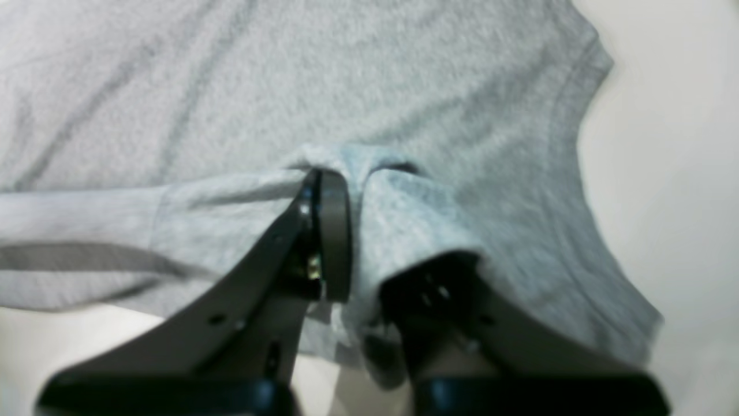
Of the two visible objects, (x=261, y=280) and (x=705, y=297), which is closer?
(x=261, y=280)

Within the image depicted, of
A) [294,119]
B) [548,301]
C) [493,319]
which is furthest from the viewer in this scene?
[294,119]

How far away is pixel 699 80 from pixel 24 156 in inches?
20.66

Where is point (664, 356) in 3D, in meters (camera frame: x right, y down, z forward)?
(0.166, 0.084, 0.176)

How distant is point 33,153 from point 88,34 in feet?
0.395

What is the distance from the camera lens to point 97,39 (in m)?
0.288

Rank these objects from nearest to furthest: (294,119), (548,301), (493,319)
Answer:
(493,319), (548,301), (294,119)

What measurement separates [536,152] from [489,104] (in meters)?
0.046

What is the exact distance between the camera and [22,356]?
232mm

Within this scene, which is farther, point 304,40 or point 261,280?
point 304,40

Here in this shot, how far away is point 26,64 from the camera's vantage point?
29.3cm

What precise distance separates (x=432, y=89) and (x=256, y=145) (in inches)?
5.43

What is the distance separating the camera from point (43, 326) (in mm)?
232

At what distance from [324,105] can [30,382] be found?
0.299 metres

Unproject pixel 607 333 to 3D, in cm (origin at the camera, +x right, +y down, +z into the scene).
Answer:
(13.0, 6.9, 17.2)

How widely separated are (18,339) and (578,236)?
1.330ft

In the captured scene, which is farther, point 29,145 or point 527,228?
point 29,145

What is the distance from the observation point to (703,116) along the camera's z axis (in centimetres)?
19.6

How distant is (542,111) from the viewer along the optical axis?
8.39 inches

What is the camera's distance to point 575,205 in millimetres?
197

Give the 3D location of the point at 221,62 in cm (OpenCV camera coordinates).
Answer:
(-12.5, -12.3, 26.5)

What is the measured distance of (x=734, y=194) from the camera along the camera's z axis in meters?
0.186

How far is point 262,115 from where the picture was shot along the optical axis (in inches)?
9.73
